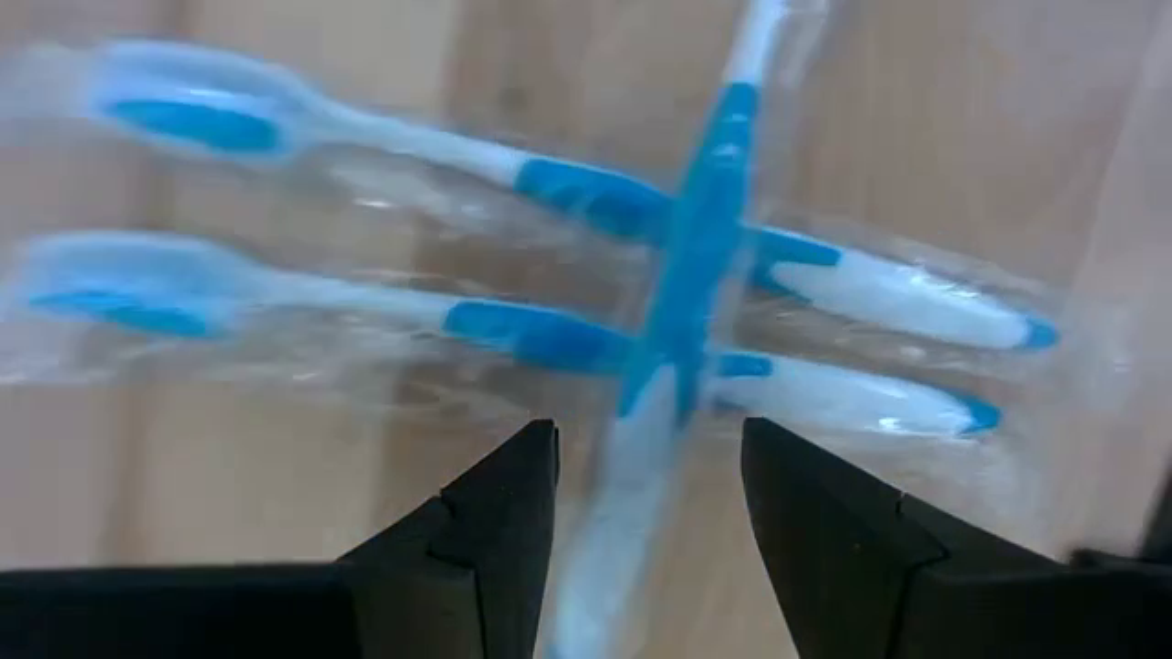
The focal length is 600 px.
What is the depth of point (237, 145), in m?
0.099
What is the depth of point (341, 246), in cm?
10.5
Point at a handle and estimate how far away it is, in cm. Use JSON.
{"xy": [799, 392], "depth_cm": 11.9}
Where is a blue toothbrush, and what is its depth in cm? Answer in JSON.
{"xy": [202, 99], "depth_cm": 9.6}
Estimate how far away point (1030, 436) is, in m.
0.131
